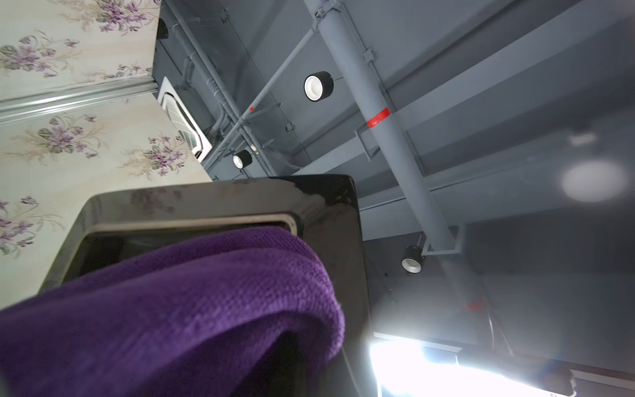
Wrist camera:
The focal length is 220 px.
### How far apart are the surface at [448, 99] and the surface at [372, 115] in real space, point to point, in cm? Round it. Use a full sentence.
Measured point to point, the surface at [448, 99] and the surface at [372, 115] are 52 cm apart.

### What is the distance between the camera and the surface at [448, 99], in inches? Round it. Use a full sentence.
The surface at [448, 99] appears at a camera distance of 60 in.

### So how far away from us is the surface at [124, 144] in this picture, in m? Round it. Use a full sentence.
Relative to the camera, the surface at [124, 144] sits at a depth of 0.64 m.

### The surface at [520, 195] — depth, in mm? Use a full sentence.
From the viewpoint of this photo, the surface at [520, 195] is 1576 mm away.

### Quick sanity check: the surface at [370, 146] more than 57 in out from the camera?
Yep.

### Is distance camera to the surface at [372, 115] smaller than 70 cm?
Nope.

